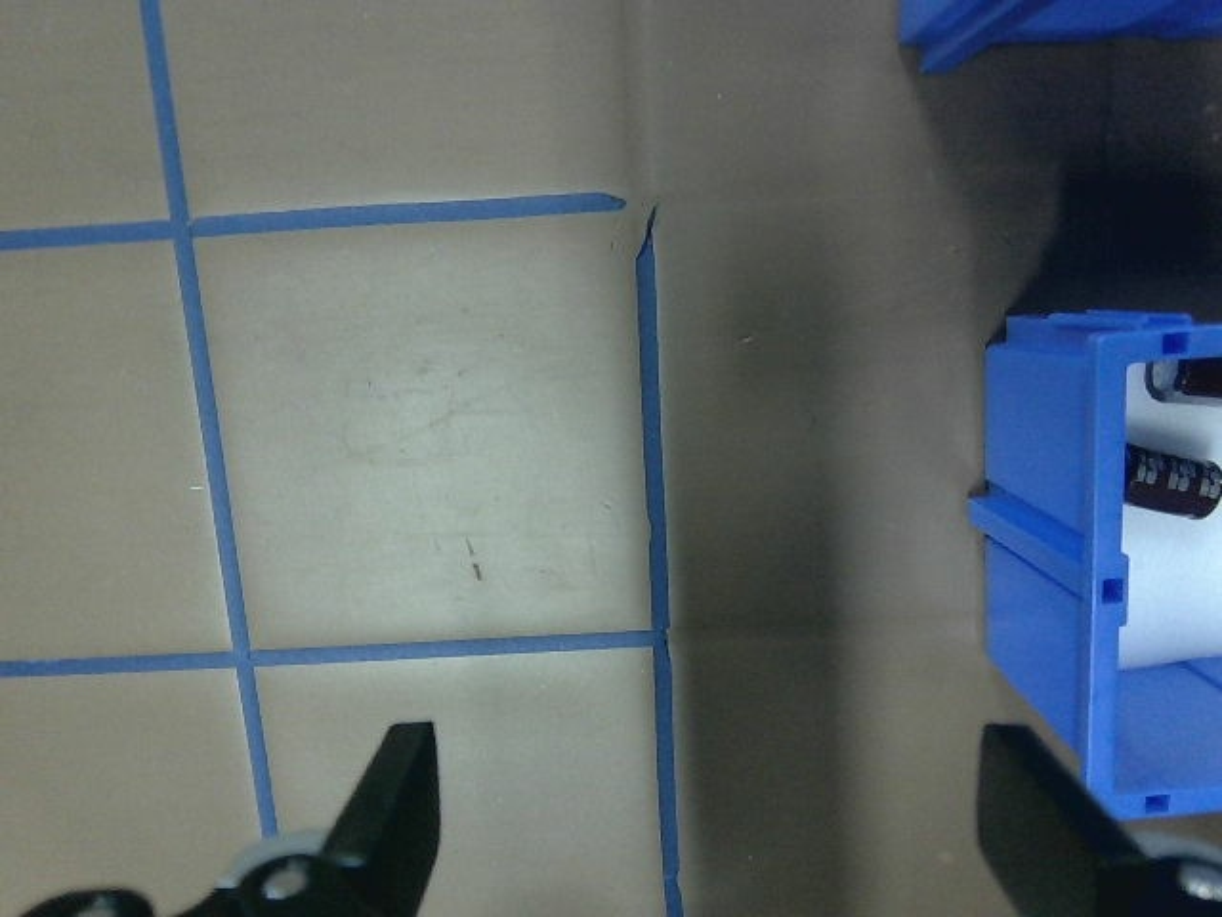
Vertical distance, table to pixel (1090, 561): 123 millimetres.
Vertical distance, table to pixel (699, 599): 0 millimetres.
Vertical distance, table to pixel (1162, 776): 107 millimetres.
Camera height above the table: 471 millimetres.
